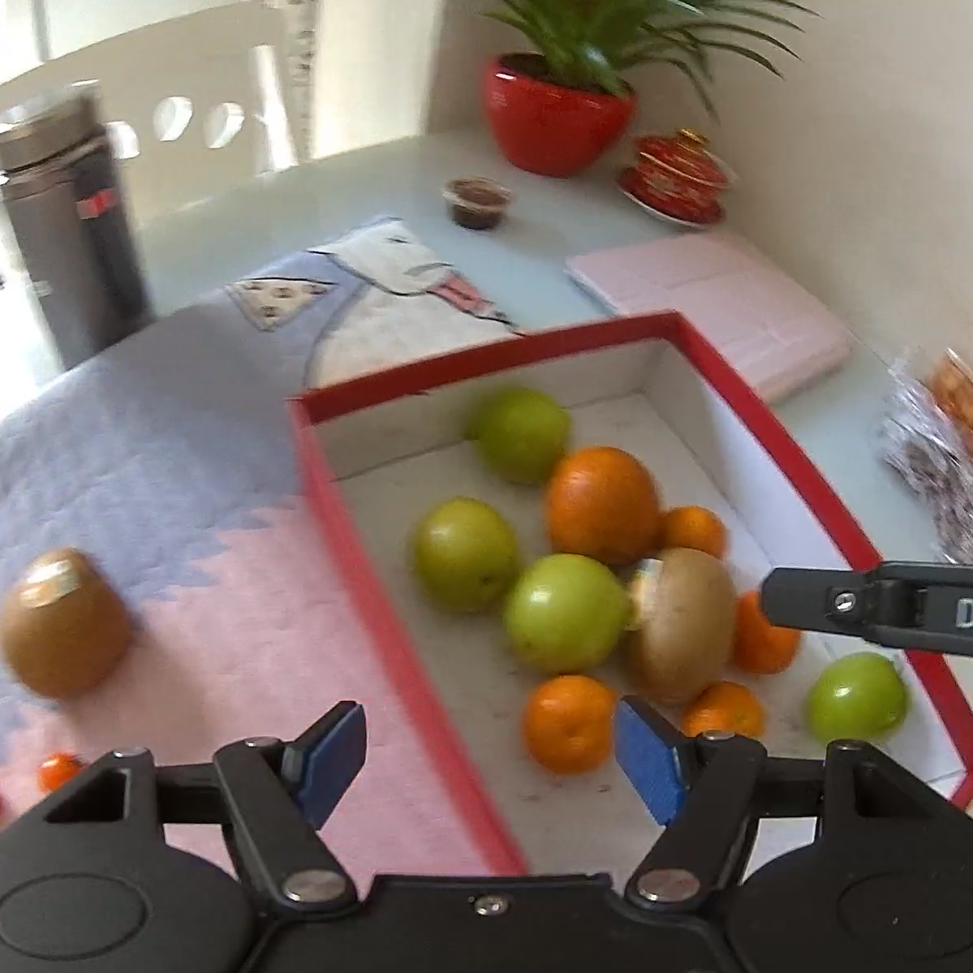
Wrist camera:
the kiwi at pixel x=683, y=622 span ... 6.7 cm
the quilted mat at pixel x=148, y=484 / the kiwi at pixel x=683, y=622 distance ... 26.5 cm
